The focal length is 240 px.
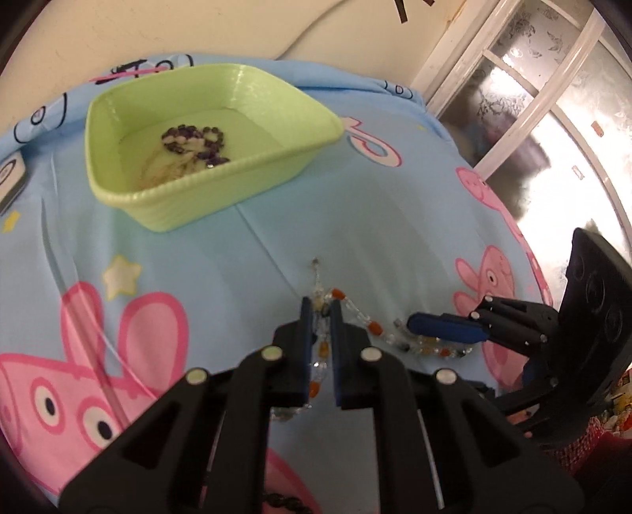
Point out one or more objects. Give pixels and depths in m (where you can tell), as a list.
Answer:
- lime green tray (253, 178): 0.137 m
- dark beaded bracelet (194, 138)
- light blue sheet (395, 221): 0.211 m
- white-framed frosted window (545, 91)

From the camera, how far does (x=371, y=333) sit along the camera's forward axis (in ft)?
0.48

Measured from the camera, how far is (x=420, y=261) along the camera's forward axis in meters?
0.20

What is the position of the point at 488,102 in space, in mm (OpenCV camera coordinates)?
(405, -354, 398)

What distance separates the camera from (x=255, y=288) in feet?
0.44

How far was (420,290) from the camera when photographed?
0.586 ft

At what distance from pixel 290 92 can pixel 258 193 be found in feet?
0.34

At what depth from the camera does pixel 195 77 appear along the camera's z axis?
0.562 ft

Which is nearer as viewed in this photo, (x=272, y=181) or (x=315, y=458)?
(x=315, y=458)

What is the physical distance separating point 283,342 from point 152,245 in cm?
10.1

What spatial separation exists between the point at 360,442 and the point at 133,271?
162 millimetres

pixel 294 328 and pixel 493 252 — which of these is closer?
pixel 294 328

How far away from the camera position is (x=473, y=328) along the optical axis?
132 millimetres

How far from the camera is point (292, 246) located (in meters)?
0.16

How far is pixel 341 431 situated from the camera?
107mm

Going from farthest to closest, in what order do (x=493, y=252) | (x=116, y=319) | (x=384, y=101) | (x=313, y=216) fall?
(x=384, y=101) → (x=493, y=252) → (x=313, y=216) → (x=116, y=319)

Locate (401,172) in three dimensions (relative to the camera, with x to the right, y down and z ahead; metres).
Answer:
(0.096, -0.091, 0.264)

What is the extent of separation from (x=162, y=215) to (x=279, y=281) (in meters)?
0.08
